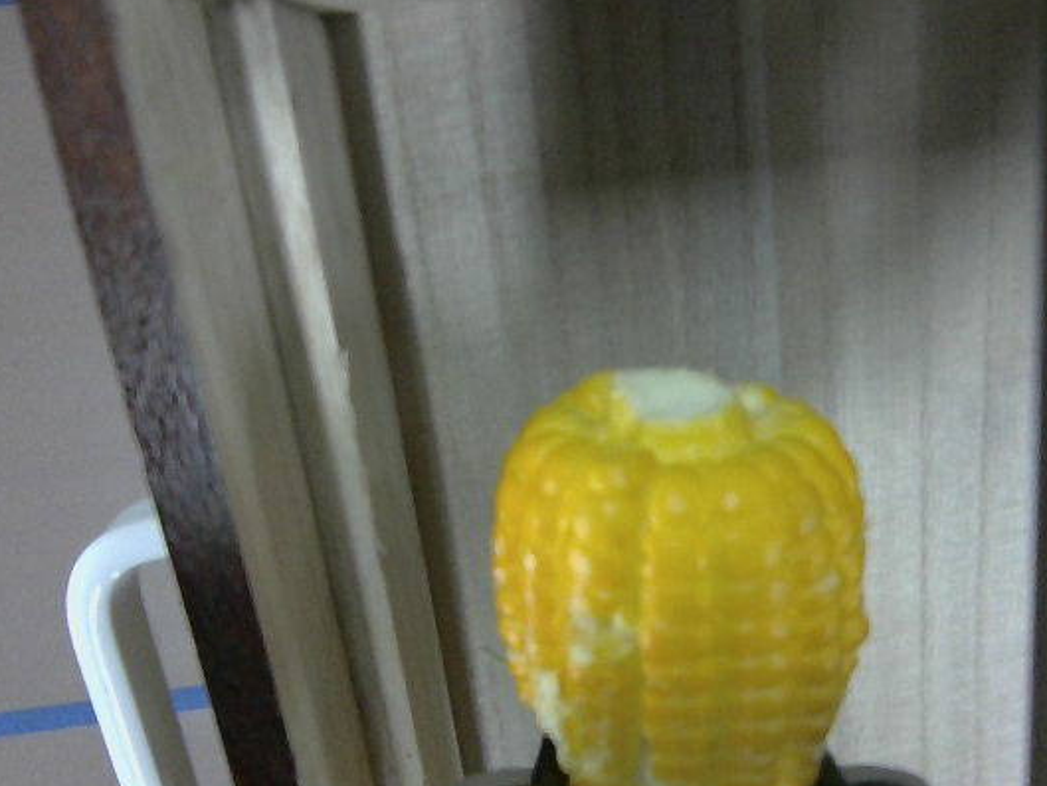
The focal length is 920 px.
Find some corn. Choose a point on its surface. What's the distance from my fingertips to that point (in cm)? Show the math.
Where the fingertips would meet: pixel (668, 729), depth ≈ 16.0 cm
Corn: pixel (681, 509), depth ≈ 10.4 cm
Forward = object depth - fingertip depth = 10.4 - 16.0 = -5.6 cm
Right of the fingertips ≈ -0.3 cm
Down from the fingertips ≈ -4.5 cm
Straight-line distance = sqrt(forward^2 + right^2 + down^2) = sqrt((-5.6)^2 + (-0.3)^2 + (-4.5)^2) = 7.2 cm
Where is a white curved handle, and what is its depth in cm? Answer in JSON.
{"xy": [113, 648], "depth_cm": 15.3}
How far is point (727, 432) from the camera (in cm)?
11.4
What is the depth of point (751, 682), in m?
0.106
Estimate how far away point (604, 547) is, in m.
0.105
